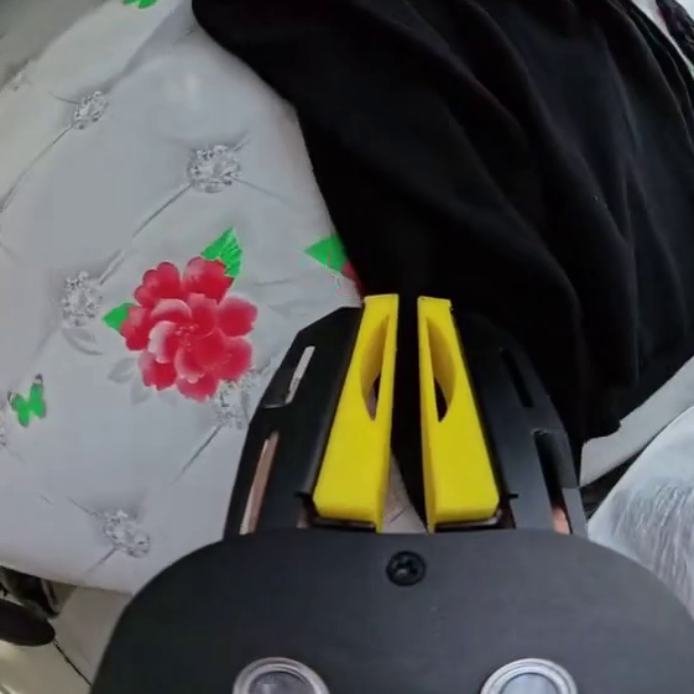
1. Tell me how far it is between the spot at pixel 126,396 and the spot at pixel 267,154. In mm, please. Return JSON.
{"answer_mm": 173}
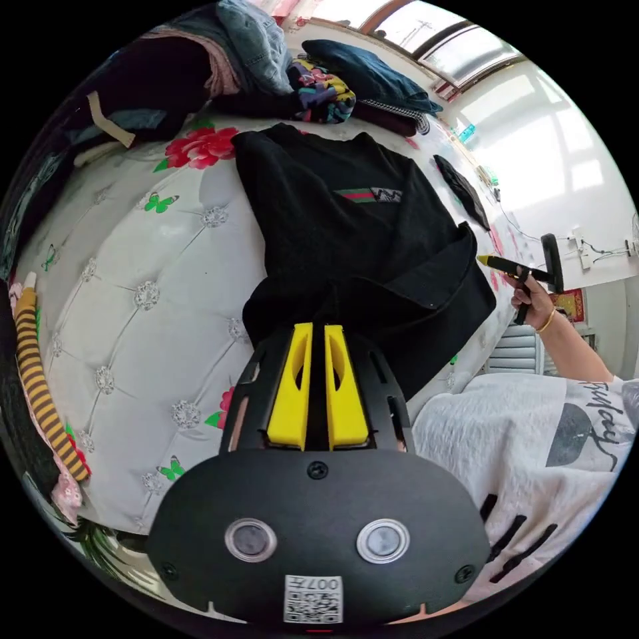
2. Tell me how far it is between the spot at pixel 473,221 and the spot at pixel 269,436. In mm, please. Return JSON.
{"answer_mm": 829}
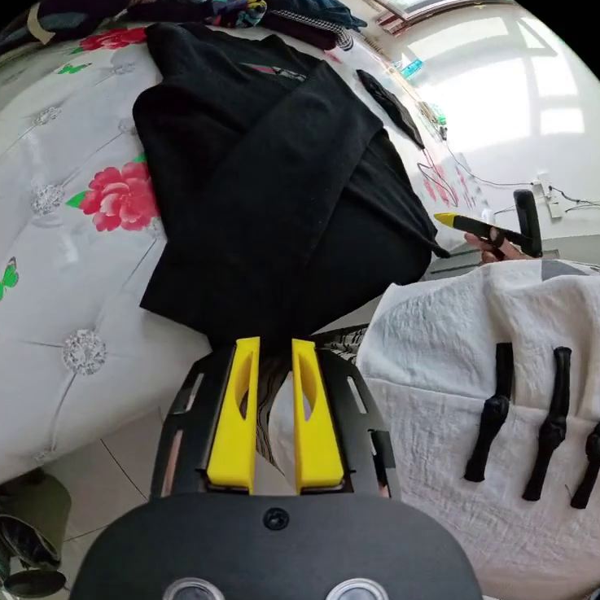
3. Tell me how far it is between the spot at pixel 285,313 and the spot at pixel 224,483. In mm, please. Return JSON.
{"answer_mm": 185}
